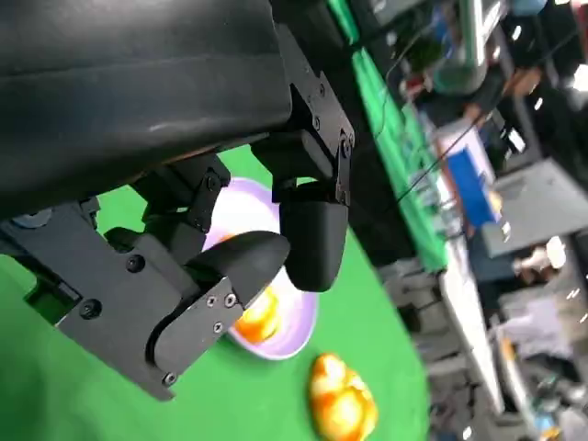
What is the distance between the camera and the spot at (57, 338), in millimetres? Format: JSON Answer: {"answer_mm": 211}
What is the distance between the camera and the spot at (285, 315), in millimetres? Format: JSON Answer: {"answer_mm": 402}
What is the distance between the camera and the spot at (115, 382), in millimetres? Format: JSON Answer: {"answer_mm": 229}
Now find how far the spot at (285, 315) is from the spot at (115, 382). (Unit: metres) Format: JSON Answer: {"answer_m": 0.200}
